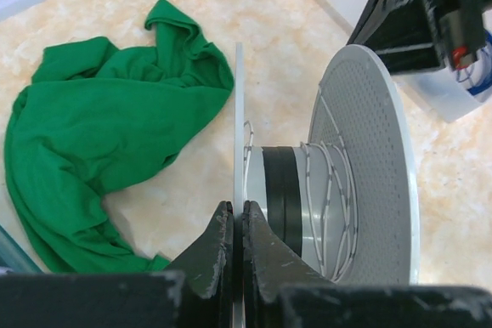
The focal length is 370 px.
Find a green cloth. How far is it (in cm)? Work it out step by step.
Pixel: (115, 105)
Opposite edges: (15, 101), (173, 159)
Size in the image = √((173 - 15)² + (159 - 101)²) = 168 px
Physical size ≈ 17.1 cm
Depth = focal length · physical size / size in the image = 370 · 17.1 / 168 = 37.7 cm
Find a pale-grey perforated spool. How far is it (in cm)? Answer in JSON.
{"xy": [357, 87], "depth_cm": 17.9}
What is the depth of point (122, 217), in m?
0.393
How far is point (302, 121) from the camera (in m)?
0.449
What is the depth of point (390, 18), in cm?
23.8
